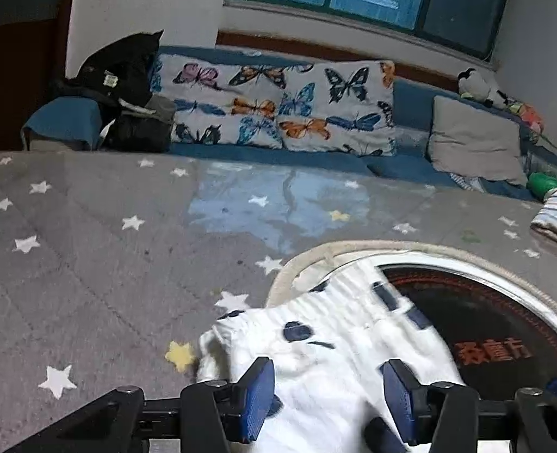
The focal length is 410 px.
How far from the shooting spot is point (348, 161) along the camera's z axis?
5.611ft

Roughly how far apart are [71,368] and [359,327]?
16.2 cm

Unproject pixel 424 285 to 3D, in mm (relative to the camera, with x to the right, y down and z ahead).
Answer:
(126, 50, 331)

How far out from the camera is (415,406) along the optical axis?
0.322 feet

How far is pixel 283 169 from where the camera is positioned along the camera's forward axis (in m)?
0.52

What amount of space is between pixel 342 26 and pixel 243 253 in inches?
97.79

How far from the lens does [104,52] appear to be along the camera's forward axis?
1663mm

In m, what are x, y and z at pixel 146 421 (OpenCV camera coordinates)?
(-0.033, 0.045, 0.085)

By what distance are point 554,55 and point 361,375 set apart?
9.435 feet

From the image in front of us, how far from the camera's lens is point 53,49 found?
6.059 feet

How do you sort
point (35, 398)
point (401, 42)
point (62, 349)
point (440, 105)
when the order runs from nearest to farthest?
point (35, 398), point (62, 349), point (440, 105), point (401, 42)

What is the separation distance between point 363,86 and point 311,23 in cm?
82.4

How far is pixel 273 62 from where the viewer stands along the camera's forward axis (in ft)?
6.02

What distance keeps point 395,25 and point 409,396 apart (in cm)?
301.3

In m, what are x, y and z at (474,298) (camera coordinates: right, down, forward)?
(0.174, 0.062, 0.326)

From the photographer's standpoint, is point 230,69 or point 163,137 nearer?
point 163,137

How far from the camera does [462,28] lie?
8.584 ft

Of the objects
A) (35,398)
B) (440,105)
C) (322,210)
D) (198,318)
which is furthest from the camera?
(440,105)

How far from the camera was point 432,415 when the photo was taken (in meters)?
0.09

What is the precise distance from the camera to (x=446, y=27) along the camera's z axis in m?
2.62

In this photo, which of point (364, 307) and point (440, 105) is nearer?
point (364, 307)

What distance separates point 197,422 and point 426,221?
420 millimetres

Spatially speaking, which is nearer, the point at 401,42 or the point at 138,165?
the point at 138,165
